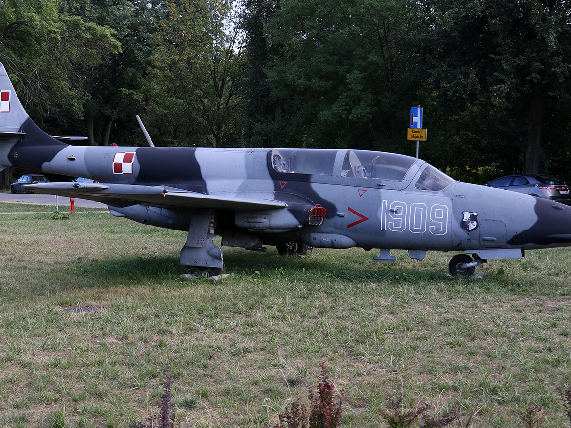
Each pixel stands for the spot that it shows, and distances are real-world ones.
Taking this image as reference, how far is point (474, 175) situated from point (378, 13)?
39.1 feet

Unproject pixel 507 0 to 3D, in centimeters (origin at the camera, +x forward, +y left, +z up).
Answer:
(2017, -850, 821)

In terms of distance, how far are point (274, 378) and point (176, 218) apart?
5.63 meters

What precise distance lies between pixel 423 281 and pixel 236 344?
4042 mm

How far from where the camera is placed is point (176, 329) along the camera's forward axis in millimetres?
5916

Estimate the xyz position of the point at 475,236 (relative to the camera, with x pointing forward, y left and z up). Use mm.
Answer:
(8084, -2911, -346)

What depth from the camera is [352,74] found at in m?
25.5

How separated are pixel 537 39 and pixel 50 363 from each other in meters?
21.0

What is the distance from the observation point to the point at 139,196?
7.82 metres

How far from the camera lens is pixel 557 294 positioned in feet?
25.4

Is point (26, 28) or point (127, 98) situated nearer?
point (26, 28)

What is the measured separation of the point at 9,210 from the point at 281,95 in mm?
14853

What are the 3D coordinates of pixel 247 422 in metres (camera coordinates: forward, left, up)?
(3.69, 0.27, -1.49)

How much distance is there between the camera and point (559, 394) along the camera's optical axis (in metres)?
4.25

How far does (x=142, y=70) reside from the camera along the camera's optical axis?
41.7 metres

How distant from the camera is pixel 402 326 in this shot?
6069 millimetres

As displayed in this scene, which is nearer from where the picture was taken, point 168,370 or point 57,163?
point 168,370

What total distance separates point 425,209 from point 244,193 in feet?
10.1

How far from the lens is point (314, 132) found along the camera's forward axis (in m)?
27.5

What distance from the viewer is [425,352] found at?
5299 mm

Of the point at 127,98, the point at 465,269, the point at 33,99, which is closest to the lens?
the point at 465,269

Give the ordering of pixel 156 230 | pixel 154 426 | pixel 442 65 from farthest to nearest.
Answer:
pixel 442 65, pixel 156 230, pixel 154 426

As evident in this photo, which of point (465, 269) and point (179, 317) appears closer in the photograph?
point (179, 317)
